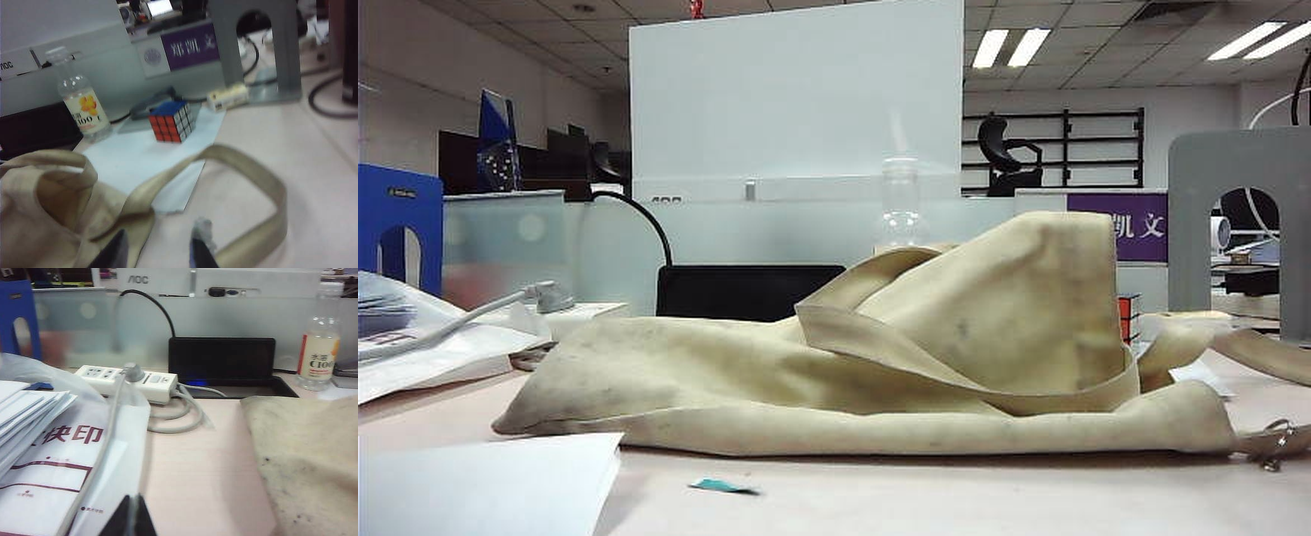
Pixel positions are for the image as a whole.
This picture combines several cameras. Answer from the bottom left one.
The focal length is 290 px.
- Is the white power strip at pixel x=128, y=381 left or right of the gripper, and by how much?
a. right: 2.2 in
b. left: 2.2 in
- b.
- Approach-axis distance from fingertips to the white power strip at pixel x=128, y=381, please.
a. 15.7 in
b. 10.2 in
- a.
